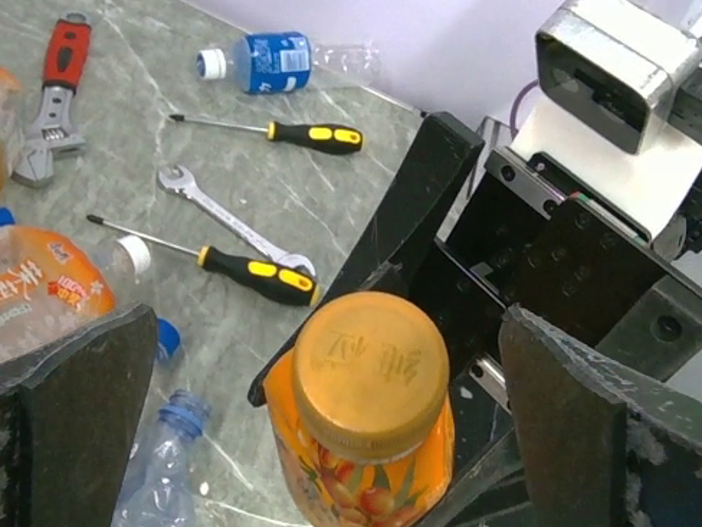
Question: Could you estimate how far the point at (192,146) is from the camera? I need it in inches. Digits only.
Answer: 23.8

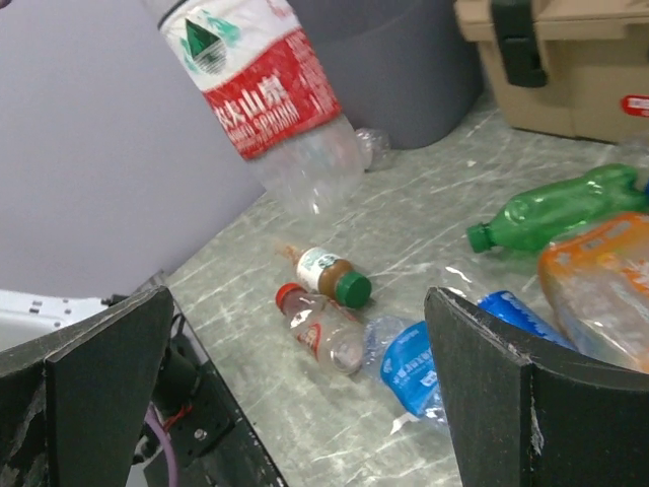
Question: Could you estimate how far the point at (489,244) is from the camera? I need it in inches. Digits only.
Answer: 18.1

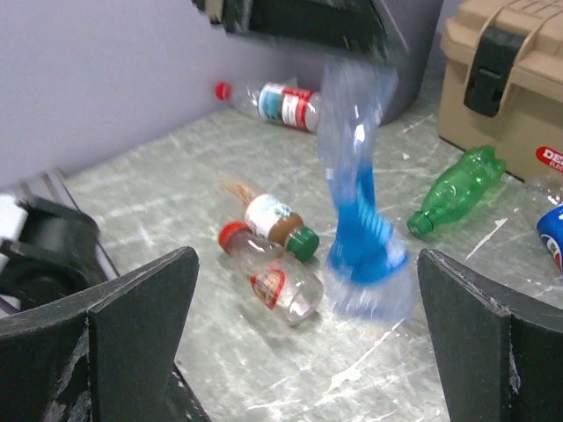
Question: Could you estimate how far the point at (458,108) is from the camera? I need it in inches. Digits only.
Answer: 21.4

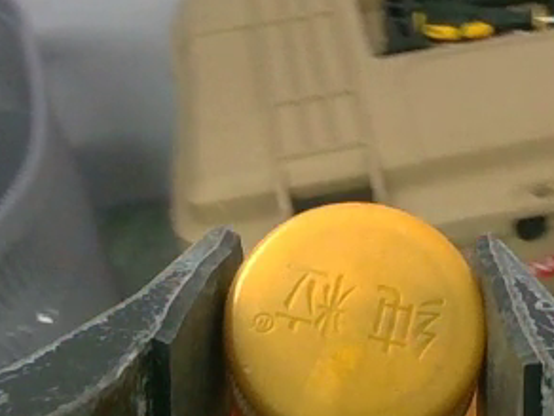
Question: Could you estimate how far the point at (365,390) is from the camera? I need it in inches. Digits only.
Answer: 4.5

